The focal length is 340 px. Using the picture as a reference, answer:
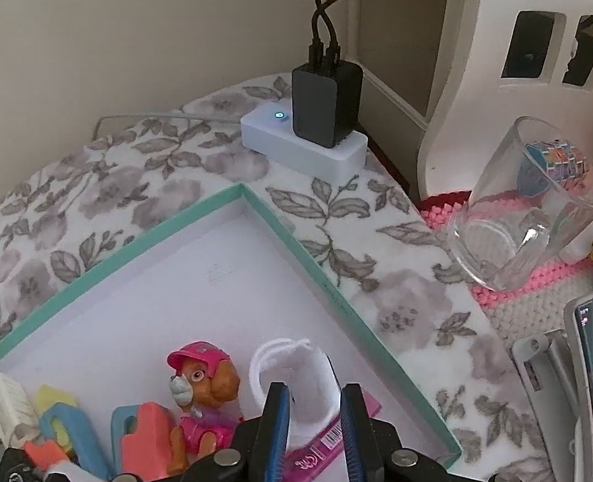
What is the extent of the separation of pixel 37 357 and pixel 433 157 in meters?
0.362

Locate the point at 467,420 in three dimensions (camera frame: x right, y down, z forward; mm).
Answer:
(105, 105, 167)

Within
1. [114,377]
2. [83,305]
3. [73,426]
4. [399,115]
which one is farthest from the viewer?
[399,115]

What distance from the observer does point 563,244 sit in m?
0.170

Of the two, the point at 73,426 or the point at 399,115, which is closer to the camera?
the point at 73,426

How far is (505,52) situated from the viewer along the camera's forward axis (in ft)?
0.614

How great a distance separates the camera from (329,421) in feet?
0.472

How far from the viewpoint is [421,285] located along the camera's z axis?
226 millimetres

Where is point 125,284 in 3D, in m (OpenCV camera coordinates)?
(-0.131, 0.028, 0.236)

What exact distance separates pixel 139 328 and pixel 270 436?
16.9 cm

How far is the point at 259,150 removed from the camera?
1.040 feet

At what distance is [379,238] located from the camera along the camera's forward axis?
25.3cm

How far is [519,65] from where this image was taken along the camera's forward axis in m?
0.225

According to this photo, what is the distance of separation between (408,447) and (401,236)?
15.3 cm

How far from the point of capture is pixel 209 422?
0.137 m

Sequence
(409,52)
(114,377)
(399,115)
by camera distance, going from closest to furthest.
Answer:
1. (114,377)
2. (399,115)
3. (409,52)

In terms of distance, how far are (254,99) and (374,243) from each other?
24.6cm

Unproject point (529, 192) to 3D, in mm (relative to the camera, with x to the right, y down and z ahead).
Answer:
(132, -34, 162)

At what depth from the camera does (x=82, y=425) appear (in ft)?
0.529

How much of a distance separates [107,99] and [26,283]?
25.9cm

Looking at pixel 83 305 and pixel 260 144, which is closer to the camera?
pixel 83 305

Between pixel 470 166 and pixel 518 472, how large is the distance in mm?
248

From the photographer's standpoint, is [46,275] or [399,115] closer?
[46,275]
